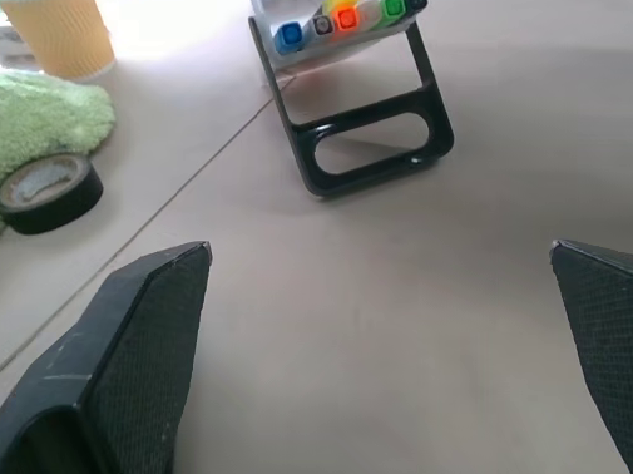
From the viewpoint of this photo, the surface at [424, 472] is 139mm away.
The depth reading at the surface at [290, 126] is 230mm.
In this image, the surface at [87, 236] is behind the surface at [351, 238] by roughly 34mm.
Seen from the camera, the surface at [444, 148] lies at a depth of 235mm.
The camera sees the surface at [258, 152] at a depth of 280mm.
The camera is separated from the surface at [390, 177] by 245mm.
